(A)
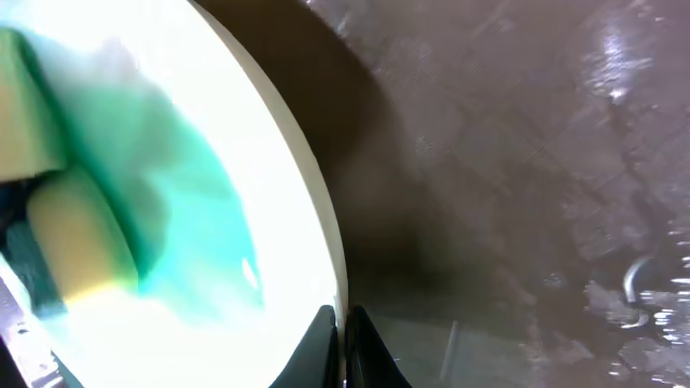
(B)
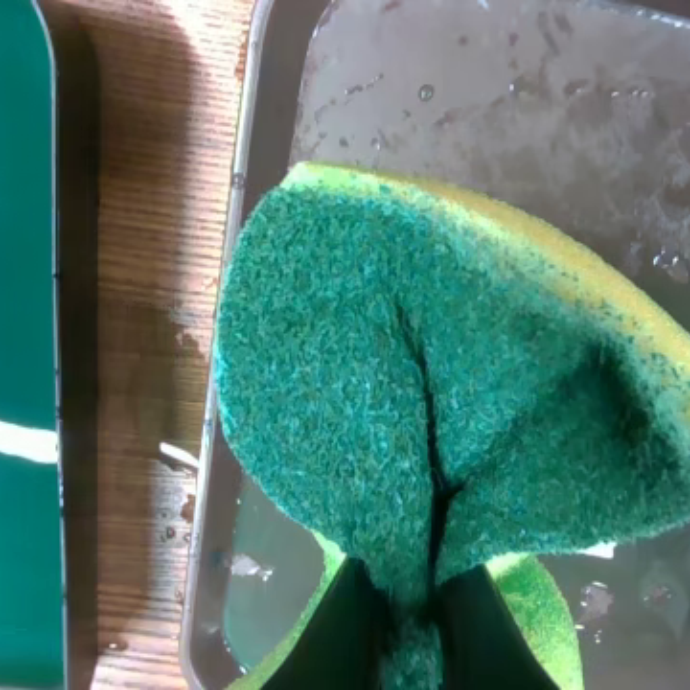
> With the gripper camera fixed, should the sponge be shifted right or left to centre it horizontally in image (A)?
right
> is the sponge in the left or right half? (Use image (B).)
right
